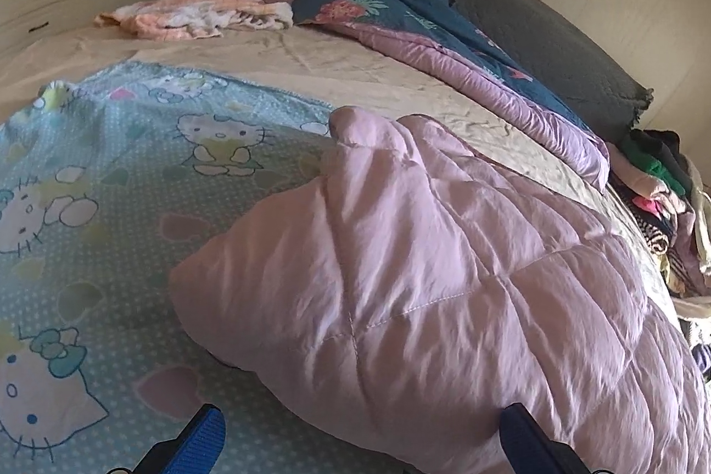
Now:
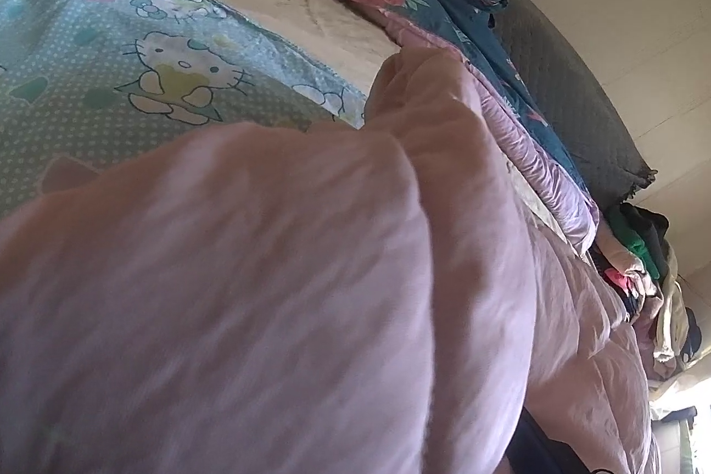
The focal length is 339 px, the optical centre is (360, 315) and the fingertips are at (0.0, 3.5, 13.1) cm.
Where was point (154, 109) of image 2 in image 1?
[215, 172]
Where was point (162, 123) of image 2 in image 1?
[226, 180]
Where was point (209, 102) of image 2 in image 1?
[249, 157]
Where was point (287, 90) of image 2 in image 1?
[298, 132]
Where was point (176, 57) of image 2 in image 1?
[212, 131]
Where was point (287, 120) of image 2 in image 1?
[307, 154]
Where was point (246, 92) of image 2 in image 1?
[271, 143]
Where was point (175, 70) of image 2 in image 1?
[215, 141]
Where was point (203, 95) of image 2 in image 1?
[243, 153]
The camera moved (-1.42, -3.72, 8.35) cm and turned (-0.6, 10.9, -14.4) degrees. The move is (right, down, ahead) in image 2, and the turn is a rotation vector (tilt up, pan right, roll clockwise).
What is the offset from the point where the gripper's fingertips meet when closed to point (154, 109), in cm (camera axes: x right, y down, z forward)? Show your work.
Same point in image 1: (215, 172)
Lens distortion: too large to triangulate
Depth ≈ 14.3 cm
Right of the camera ≈ -12.0 cm
Down from the camera ≈ -12.0 cm
Offset = (right, down, depth) − fingertips = (-12.0, -12.0, 14.3) − (0.0, 3.5, 13.1) = (-12.0, -15.5, 1.2) cm
Is that point where the fingertips would close? no
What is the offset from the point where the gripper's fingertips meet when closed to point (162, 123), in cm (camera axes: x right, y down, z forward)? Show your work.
Same point in image 1: (226, 180)
Lens distortion: too large to triangulate
Depth ≈ 14.4 cm
Right of the camera ≈ -11.2 cm
Down from the camera ≈ -10.8 cm
Offset = (right, down, depth) − fingertips = (-11.2, -10.8, 14.4) − (0.0, 3.5, 13.1) = (-11.2, -14.3, 1.3) cm
Is that point where the fingertips would close? no
